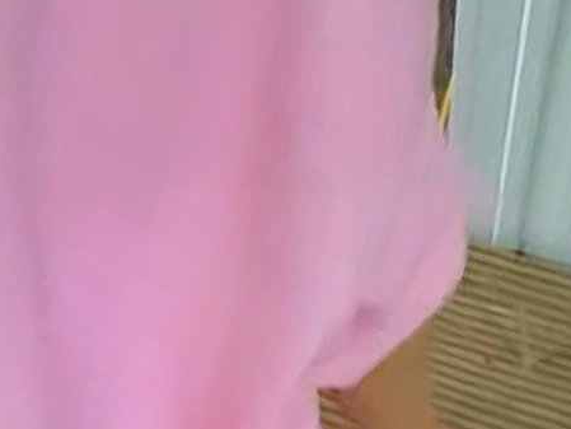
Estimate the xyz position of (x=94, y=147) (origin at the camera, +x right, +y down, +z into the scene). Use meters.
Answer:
(-0.038, -0.013, 0.193)

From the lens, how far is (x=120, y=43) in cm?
18.5

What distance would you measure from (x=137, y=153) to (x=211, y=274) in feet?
0.10

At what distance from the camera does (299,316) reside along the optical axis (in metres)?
0.22

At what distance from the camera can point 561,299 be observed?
1.07m

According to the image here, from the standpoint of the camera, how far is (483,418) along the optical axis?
1018 millimetres

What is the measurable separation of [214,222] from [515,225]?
3.598 feet

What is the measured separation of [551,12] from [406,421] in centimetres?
63.8

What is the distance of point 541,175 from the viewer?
4.001 ft

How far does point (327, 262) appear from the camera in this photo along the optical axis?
0.21m

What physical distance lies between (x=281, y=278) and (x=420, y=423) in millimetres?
487

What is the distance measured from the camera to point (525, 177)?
4.027ft

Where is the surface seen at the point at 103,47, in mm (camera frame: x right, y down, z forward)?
(-34, -31, 185)

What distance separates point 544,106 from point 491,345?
0.32 metres

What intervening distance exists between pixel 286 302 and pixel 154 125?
0.05 m

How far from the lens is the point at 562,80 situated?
3.813ft

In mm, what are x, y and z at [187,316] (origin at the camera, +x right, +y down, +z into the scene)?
(-21, 22, 209)

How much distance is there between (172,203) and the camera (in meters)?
0.20
